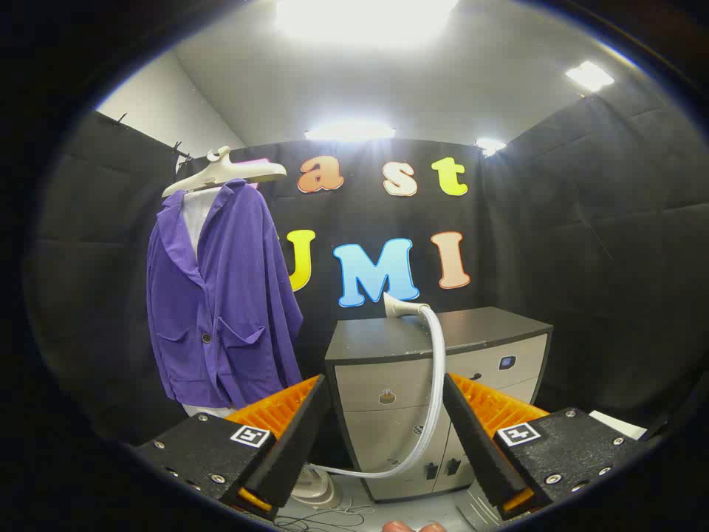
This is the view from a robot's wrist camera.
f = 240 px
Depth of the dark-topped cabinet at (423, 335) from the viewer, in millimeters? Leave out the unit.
545
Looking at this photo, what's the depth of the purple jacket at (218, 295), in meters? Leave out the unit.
0.448
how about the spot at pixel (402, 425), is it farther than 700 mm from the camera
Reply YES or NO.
NO
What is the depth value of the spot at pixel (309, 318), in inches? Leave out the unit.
41.0
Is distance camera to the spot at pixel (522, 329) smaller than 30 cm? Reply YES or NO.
NO
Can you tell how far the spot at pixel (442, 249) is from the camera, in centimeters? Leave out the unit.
112.9
